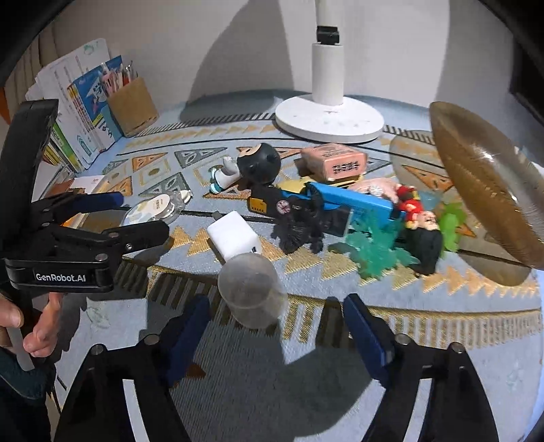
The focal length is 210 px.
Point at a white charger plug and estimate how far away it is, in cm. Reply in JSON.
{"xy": [235, 238], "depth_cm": 13.3}
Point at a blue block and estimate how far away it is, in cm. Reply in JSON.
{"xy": [350, 204], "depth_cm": 14.7}
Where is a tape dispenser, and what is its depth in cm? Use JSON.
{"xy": [155, 209], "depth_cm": 17.4}
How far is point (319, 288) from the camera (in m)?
0.14
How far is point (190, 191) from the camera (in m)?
0.20
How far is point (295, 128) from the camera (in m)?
0.23
